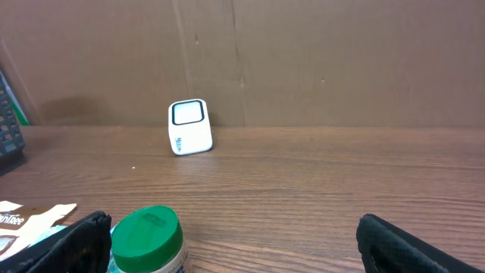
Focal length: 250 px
**How far do the fingertips need to slide left or right to match up with the green lid at [147, 237]?**
8.8 centimetres to the left

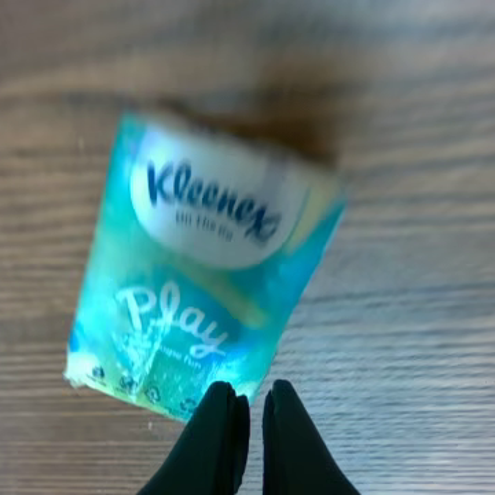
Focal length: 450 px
**How far do the fingertips need to slide left or right to match up with the mint-green wipes packet at [220, 212]?**
0.3 centimetres to the left

